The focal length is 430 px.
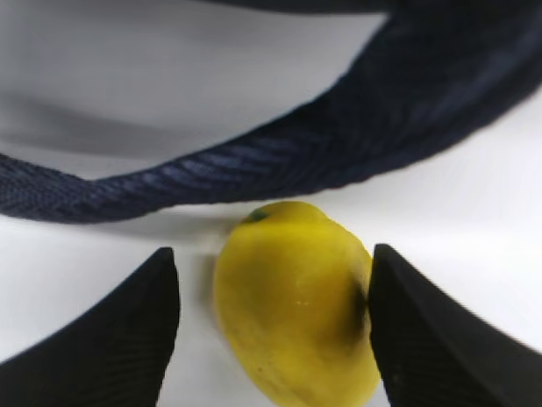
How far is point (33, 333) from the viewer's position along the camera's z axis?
13.2 cm

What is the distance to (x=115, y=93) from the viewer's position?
136 millimetres

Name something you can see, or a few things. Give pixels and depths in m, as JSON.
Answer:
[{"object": "yellow lemon", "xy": [292, 299], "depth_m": 0.114}]

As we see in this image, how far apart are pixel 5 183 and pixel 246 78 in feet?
0.271

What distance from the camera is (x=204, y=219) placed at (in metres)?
0.144

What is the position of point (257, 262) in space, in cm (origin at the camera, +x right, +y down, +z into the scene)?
(-0.4, 1.6, 12.0)

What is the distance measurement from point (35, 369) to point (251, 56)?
115 millimetres

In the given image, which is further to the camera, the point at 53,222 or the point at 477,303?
the point at 477,303

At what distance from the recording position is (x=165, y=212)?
0.141m

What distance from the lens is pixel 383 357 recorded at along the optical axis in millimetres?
106

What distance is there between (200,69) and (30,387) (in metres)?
0.108

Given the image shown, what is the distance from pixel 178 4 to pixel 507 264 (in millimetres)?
162

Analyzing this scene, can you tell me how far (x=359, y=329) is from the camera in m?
0.118

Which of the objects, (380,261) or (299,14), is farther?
(299,14)

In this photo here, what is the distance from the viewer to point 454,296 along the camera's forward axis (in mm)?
173

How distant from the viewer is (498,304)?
178 mm

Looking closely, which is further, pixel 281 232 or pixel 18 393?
pixel 281 232

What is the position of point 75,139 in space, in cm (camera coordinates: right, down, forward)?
(-6.0, -2.0, 13.4)
